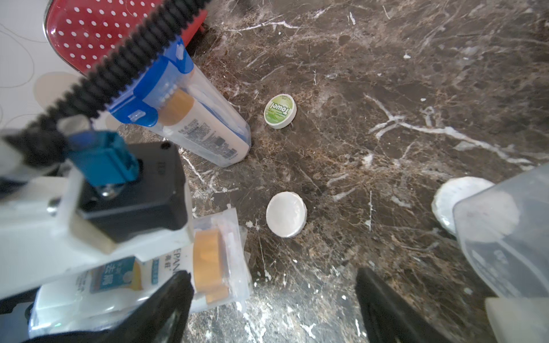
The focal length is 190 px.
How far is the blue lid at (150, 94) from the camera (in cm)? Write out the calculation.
Actual size: about 7.8 cm
Opposite edges: (122, 122), (190, 57)
Apparent size = sqrt((190 - 122)^2 + (122 - 57)^2) = 94 px
Distance = focal length * actual size / apparent size = 190 * 7.8 / 94 = 15.8 cm
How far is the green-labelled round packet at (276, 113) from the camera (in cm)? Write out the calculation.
Actual size: about 4.4 cm
Opposite edges: (266, 121), (294, 101)
Apparent size = sqrt((294 - 266)^2 + (121 - 101)^2) = 34 px
Distance = focal length * actual size / apparent size = 190 * 4.4 / 34 = 24.6 cm
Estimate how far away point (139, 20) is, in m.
0.374
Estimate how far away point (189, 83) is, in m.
0.175
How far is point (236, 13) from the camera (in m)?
0.420
